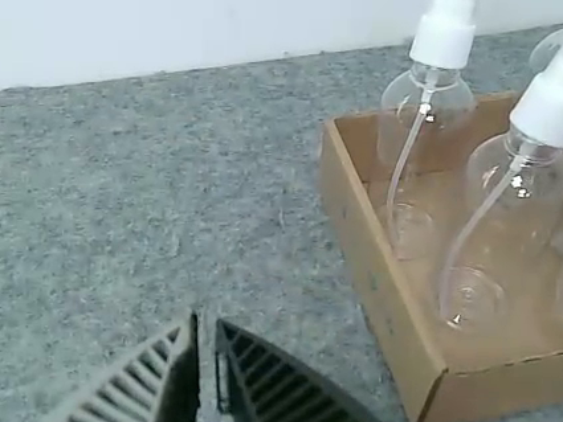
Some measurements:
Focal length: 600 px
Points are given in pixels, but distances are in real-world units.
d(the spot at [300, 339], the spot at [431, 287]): 7.1 centimetres.
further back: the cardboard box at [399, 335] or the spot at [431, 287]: The spot at [431, 287].
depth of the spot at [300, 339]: 25.9 centimetres.
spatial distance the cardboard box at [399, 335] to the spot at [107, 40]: 31.4 centimetres.
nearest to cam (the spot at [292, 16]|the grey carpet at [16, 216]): The grey carpet at [16, 216].
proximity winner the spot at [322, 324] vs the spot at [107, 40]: The spot at [322, 324].
